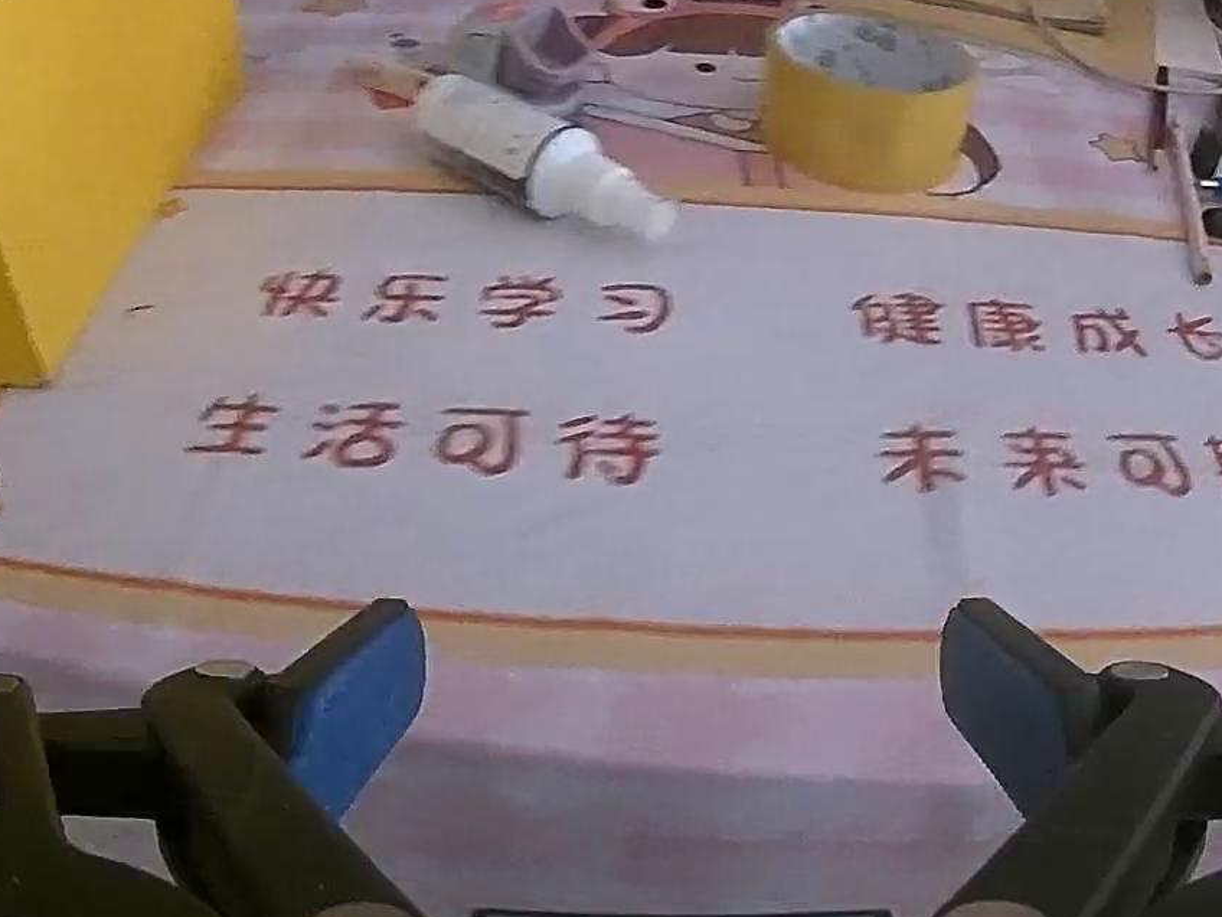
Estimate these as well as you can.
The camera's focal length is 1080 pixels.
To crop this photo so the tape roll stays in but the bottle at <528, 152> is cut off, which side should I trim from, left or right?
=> Left.
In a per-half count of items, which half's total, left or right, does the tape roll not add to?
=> Left.
